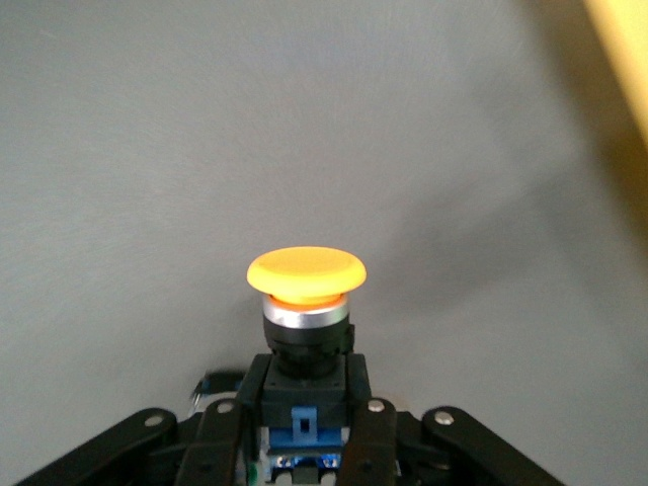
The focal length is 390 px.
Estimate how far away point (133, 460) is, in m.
0.098
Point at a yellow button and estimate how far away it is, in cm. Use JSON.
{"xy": [300, 275], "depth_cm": 12.1}
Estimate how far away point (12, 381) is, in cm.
28.2
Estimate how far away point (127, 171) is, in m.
0.241
